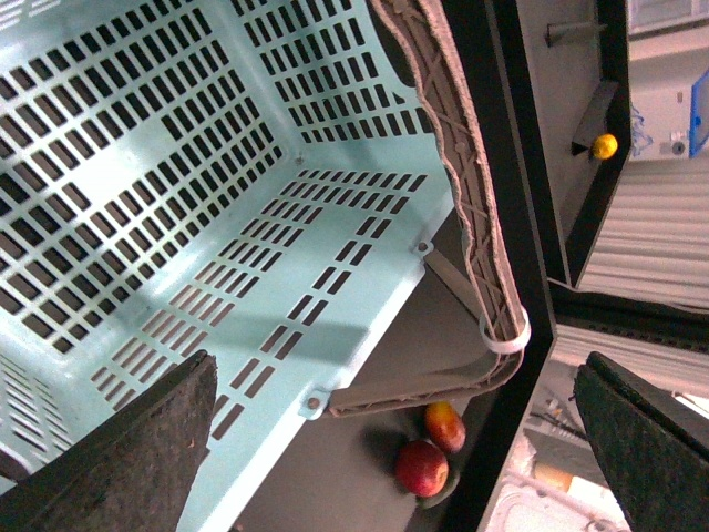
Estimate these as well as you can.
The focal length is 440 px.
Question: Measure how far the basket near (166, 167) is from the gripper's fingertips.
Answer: roughly 33.6 cm

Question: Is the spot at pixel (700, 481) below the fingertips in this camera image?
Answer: yes

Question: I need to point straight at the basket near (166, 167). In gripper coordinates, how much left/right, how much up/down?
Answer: 16.8 cm left; 4.4 cm down

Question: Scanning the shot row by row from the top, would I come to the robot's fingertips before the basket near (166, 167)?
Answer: no

